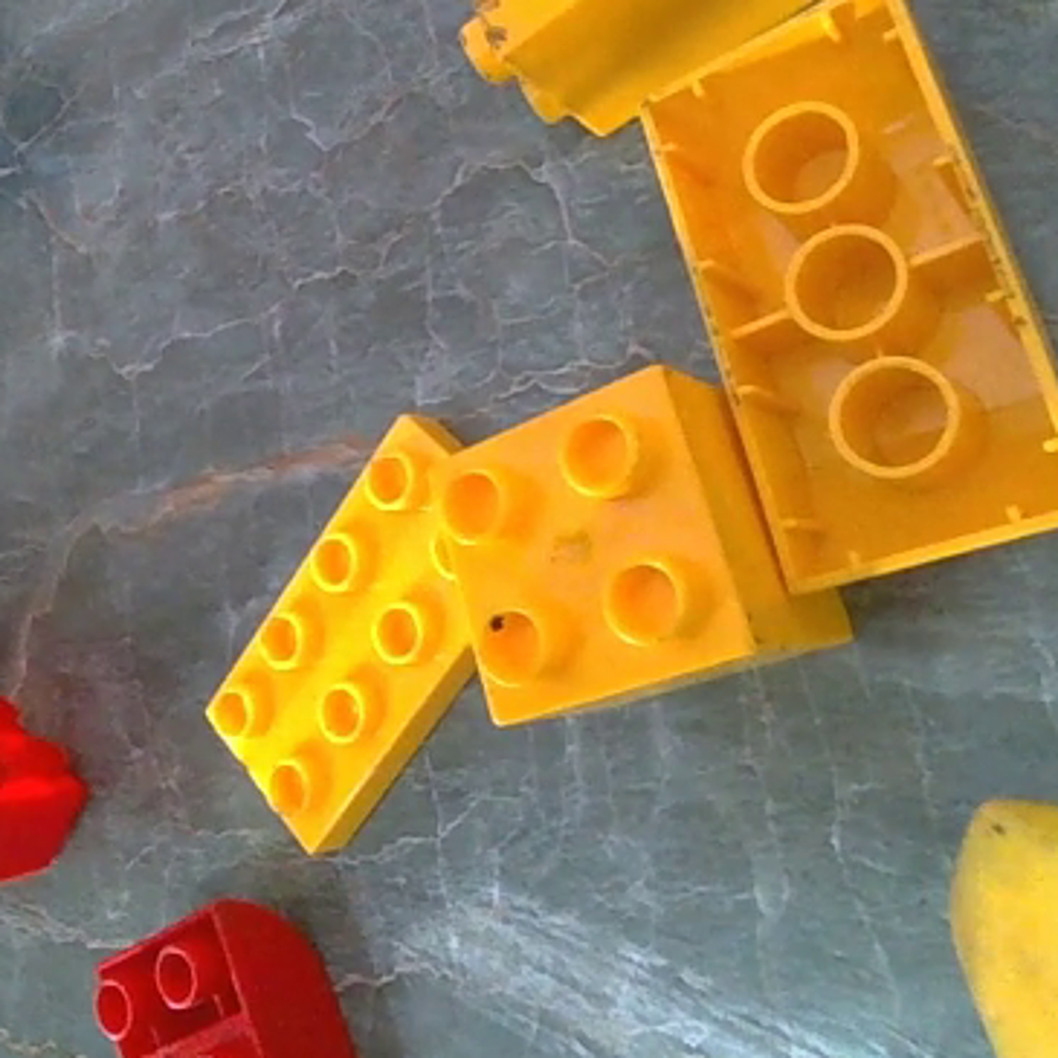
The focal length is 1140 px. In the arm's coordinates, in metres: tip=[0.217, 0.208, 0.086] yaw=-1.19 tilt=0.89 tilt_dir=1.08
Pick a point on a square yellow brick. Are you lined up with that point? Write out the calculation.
Square yellow brick: pixel (613, 557)
Where the gripper would land, going straight down: (722, 774)
Error right in the picture ≈ 0.005 m, after correcting for the viewing angle (in raw pixels, the point is left of the landing spot)
Error up in the picture ≈ 0.026 m
Picture right, in the arm's axes = (cos(yaw), sin(yaw)) = (cos(-1.19), sin(-1.19)) = (0.372, -0.928)
Picture up, in the arm's axes = (-sin(yaw), cos(yaw)) = (0.928, 0.372)
Move = error right × picture right + error up × picture up = 0.005 × (0.372, -0.928) + 0.026 × (0.928, 0.372) = (0.026, 0.005) m
New position = tip + move = (0.217, 0.208) + (0.026, 0.005) = (0.243, 0.213) m
Distance to move = √(0.026² + 0.005²) = 0.026 m
Lined up (within 0.02 m)? 0.026 ≥ 0.02, so no
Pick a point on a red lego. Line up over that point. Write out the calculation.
Red lego: pixel (218, 1018)
Where the gripper would land, going straight down: (722, 774)
Error right in the picture ≈ -0.077 m
Error up in the picture ≈ -0.040 m
Picture right, in the arm's axes = (cos(yaw), sin(yaw)) = (cos(-1.19), sin(-1.19)) = (0.372, -0.928)
Picture up, in the arm's axes = (-sin(yaw), cos(yaw)) = (0.928, 0.372)
Move = error right × picture right + error up × picture up = -0.077 × (0.372, -0.928) + (-0.040) × (0.928, 0.372) = (-0.066, 0.057) m
New position = tip + move = (0.217, 0.208) + (-0.066, 0.057) = (0.151, 0.265) m
Distance to move = √((-0.066)² + 0.057²) = 0.087 m
Already lined up (within 0.02 m)? 0.087 ≥ 0.02, so no
